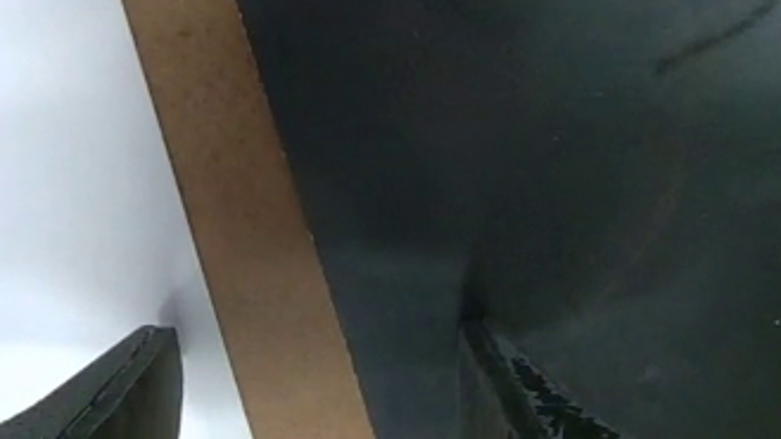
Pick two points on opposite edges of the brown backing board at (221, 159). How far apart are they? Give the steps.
True span ≈ 1.5 cm
Edges: (176, 173), (278, 142)
Span in pixels = sqrt((278 - 176)^2 + (173 - 142)^2) = 107 px
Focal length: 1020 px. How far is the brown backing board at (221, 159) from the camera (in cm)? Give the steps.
Depth = focal length * true span / span in pixels = 1020 * 1.5 / 107 = 14.3 cm
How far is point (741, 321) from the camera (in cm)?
14.6
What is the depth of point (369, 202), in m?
0.137
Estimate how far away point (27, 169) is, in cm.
13.7
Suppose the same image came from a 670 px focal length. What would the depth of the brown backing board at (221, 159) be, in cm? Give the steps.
Depth = focal length * true span / span in pixels = 670 * 1.5 / 107 = 9.4 cm
